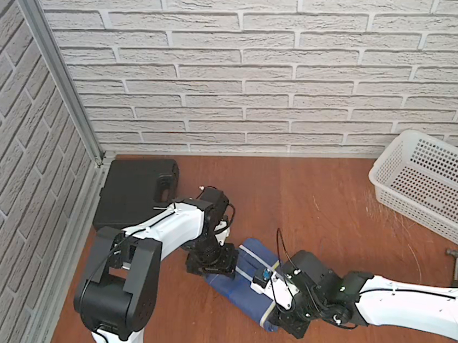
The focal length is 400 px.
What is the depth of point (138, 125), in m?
1.189
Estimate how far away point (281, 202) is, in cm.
112.0
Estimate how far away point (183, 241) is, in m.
0.673
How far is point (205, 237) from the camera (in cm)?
80.3
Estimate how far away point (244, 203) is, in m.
1.106
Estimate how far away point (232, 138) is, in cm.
122.4
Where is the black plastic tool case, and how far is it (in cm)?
(132, 188), 107.1 cm
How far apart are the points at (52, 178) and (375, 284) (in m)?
0.846
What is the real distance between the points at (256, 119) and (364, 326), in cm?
71.7
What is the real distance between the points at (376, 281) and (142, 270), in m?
0.355
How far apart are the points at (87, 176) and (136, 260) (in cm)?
81.0
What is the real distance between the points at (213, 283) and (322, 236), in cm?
30.8
